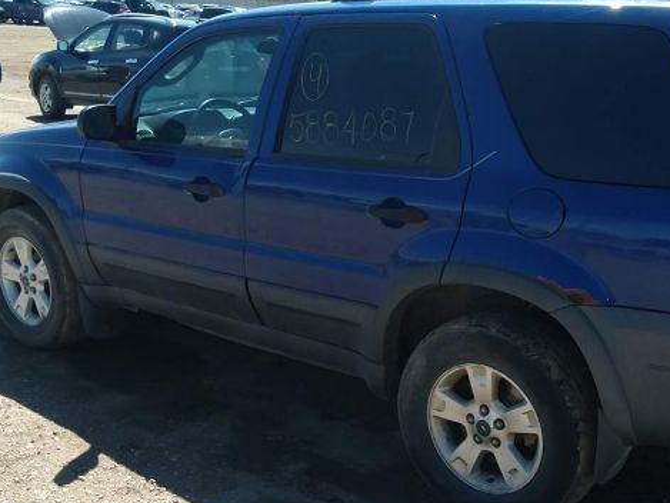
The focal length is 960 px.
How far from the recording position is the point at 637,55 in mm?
3154

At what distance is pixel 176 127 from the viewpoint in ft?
15.2

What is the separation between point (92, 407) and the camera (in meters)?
4.76

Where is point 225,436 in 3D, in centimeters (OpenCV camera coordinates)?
(-50, 84, 444)

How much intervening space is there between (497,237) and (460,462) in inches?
35.0

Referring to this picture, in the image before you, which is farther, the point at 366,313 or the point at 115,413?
the point at 115,413

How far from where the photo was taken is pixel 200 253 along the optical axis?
4.48 meters

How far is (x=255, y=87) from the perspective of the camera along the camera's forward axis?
14.2 feet

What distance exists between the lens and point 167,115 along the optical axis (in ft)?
15.4

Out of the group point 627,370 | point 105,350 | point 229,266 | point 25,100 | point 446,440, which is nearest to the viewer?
point 627,370

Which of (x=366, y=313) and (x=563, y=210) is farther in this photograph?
(x=366, y=313)

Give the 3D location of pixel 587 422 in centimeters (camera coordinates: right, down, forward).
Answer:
(89, 60, 330)

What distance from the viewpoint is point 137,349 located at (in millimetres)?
5564

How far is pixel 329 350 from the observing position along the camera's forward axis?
13.5ft

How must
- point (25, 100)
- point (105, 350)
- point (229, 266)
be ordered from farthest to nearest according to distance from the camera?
1. point (25, 100)
2. point (105, 350)
3. point (229, 266)

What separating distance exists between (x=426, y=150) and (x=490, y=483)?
1.28 metres

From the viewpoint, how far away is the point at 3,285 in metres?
5.61

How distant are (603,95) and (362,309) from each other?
1.28 meters

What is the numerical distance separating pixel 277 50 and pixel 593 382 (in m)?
2.00

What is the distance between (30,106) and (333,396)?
575 inches

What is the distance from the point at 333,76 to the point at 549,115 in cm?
106

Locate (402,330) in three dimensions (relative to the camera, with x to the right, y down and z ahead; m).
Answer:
(0.27, 0.32, 3.91)

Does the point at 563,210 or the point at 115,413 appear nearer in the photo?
the point at 563,210
